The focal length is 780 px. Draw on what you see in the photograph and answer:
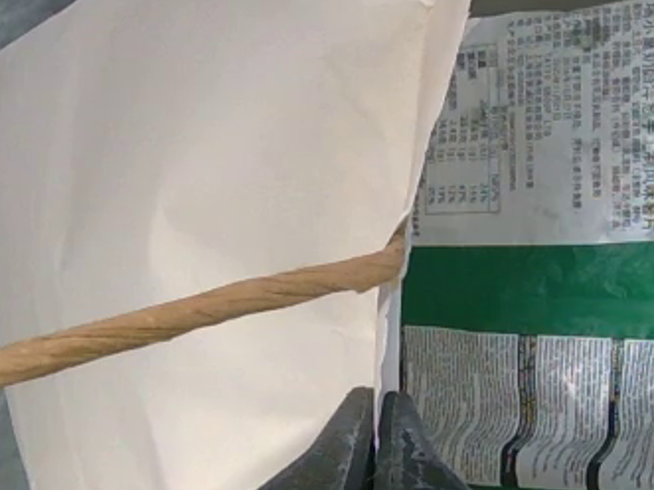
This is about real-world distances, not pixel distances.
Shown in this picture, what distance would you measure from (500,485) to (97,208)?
6.09 inches

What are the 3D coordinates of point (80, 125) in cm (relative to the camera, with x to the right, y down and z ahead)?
(-7.8, -3.8, 26.3)

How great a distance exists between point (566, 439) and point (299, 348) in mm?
109

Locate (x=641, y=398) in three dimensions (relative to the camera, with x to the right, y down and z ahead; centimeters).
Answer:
(10.1, 4.9, 23.7)

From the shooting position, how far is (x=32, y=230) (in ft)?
0.939

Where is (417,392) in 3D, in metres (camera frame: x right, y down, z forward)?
(0.034, 0.054, 0.280)

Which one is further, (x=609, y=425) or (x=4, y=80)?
(x=4, y=80)

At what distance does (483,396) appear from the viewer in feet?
0.869

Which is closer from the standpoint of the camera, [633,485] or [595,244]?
[633,485]

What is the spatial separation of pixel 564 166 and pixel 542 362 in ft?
0.215

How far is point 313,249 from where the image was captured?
0.183m

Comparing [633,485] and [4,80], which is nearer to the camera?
[633,485]

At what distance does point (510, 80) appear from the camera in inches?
10.23

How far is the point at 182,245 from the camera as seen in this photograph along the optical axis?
0.211 meters

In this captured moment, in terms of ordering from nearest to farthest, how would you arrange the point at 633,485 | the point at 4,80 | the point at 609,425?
the point at 633,485, the point at 609,425, the point at 4,80

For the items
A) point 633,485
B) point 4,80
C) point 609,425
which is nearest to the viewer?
point 633,485

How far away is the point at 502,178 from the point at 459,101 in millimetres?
32

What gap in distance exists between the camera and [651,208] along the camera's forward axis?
0.238 m

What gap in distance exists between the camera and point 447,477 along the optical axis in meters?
0.096

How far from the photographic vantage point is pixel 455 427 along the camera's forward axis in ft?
0.872

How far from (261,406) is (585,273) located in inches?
4.66

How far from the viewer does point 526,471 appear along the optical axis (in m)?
0.241

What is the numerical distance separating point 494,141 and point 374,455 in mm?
174
